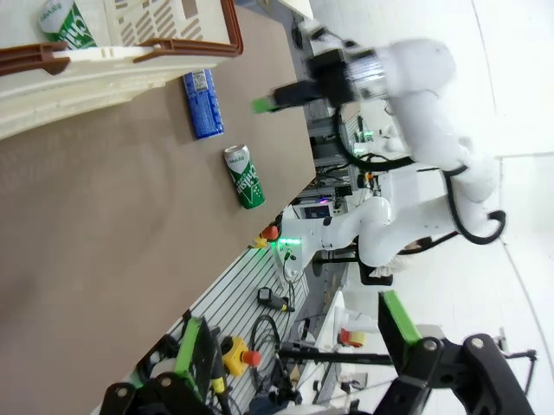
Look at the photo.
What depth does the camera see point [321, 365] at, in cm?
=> 121.8
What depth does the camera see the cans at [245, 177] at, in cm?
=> 64.0
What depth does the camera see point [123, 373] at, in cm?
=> 36.9
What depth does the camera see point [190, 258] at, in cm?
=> 52.7
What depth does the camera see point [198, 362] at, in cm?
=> 11.5
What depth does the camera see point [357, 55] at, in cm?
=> 40.7
